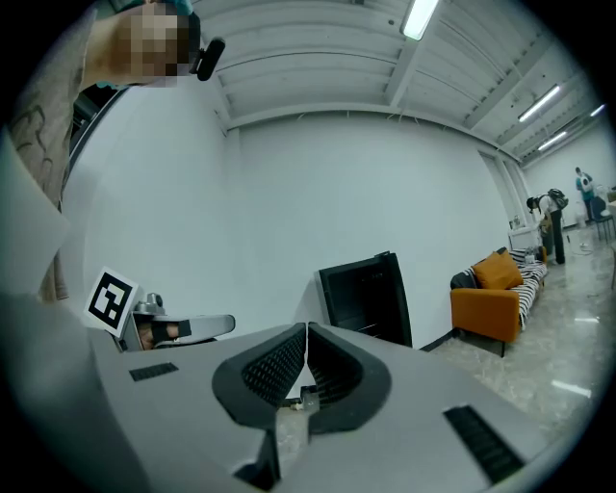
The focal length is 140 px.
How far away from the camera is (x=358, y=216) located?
3.705ft

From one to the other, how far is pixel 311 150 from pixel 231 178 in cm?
79.1

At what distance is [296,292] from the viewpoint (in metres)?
1.05

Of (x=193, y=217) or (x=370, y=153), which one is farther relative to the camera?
(x=370, y=153)

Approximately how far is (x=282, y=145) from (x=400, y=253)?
148.0cm

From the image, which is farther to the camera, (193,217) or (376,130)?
(376,130)

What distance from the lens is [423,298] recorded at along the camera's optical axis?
1031 mm

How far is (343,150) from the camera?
123.6cm

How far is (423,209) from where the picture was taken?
1.14 metres

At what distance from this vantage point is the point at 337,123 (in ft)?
4.29

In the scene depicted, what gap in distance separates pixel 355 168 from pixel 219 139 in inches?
54.08

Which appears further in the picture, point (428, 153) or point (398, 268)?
point (428, 153)

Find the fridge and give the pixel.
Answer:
(371, 294)

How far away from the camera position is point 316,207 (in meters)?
1.14

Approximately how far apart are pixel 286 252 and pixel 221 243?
502 millimetres

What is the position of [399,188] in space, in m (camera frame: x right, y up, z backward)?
(0.860, 0.566, -1.173)

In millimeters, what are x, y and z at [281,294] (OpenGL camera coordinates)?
(-201, -342, -1043)

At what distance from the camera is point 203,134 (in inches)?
33.55
